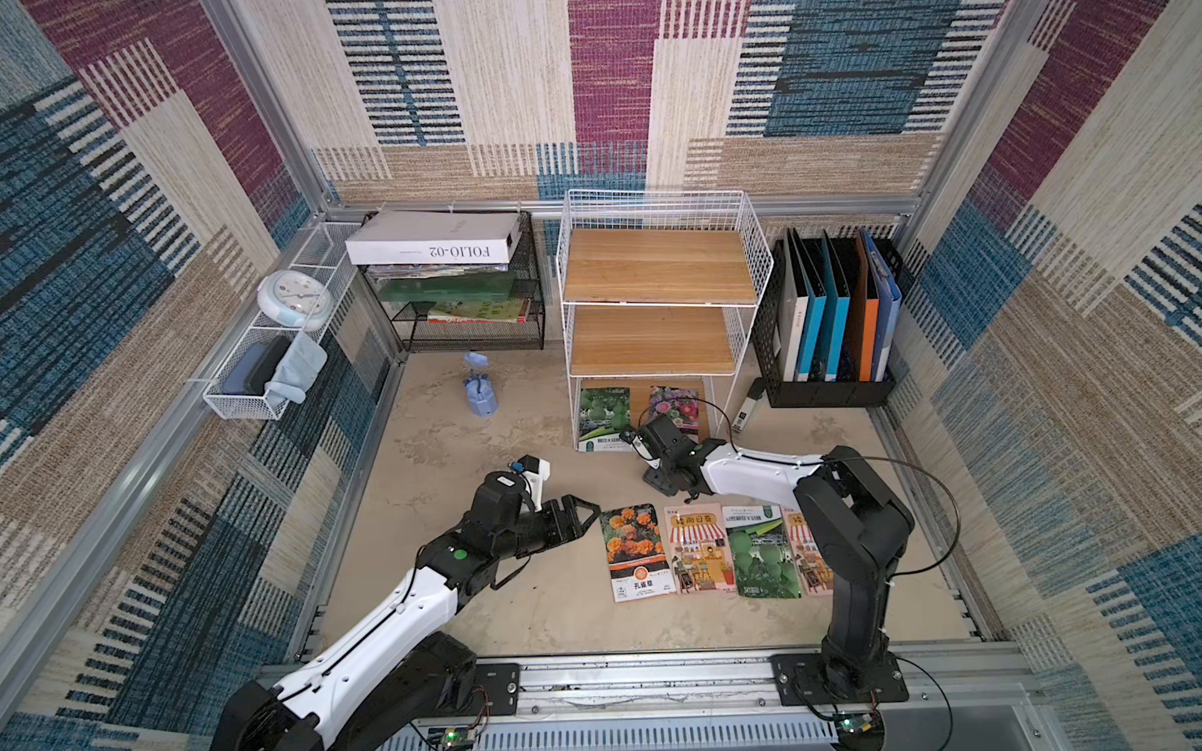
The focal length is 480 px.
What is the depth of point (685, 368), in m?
0.847
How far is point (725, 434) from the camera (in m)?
1.050
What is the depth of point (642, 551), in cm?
89.2
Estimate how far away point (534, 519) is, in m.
0.707
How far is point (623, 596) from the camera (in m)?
0.837
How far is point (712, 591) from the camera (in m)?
0.846
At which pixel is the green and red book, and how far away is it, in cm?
(516, 312), 102.2 cm
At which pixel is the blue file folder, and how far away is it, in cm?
(888, 296), 88.1 cm
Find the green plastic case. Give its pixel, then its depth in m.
(494, 288), 1.016 m
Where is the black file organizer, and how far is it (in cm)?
(824, 311), 90.3 cm
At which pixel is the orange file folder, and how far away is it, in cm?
(868, 347), 98.8 cm
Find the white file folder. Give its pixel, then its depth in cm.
(796, 301), 88.4 cm
